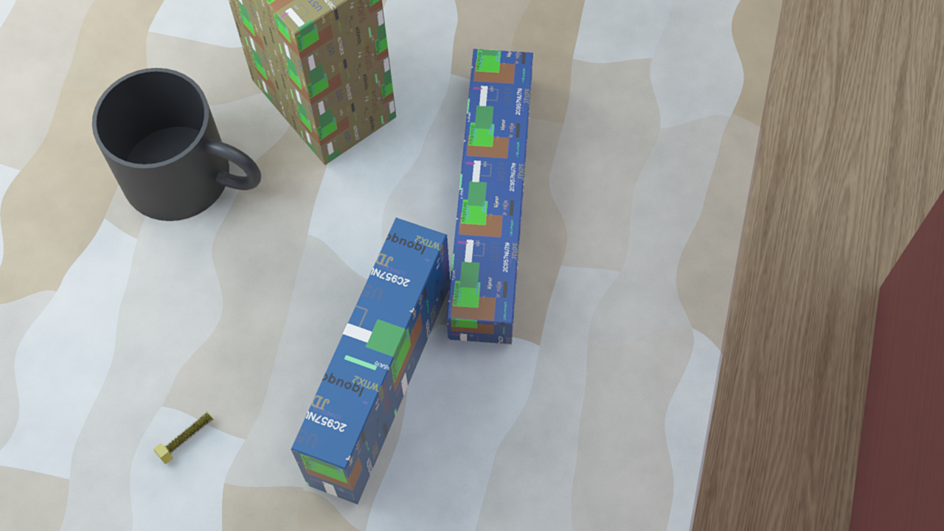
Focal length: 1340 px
What's the distance to the box @ x=490, y=198 from the camera position?
[A] 36.9 inches
[B] 73.2 inches
[C] 145.1 inches
[D] 18.6 inches

A

Estimate how far from the lens the surface at x=319, y=86 is.
[A] 19.1 inches
[B] 35.7 inches
[C] 66.6 inches

B

In terms of distance from the camera, does the surface at x=796, y=251 exceed the mug @ x=159, y=133?
[A] Yes
[B] No

A

Depth reading at the bolt @ x=181, y=439?
[A] 63.0 inches
[B] 35.3 inches

B

distance from the mug @ x=159, y=133 to the surface at x=160, y=198?
[A] 3.2 inches
[B] 5.3 inches
[C] 1.9 inches

A

Find the depth of the surface at x=458, y=245.
[A] 18.7 inches
[B] 36.3 inches

B

Give me the depth of the surface at x=160, y=198.
[A] 8.3 inches
[B] 17.6 inches
[C] 3.9 inches
[D] 37.2 inches

D

Which one is closer up, the surface at x=366, y=470 or the surface at x=784, y=99?
[A] the surface at x=784, y=99
[B] the surface at x=366, y=470

B

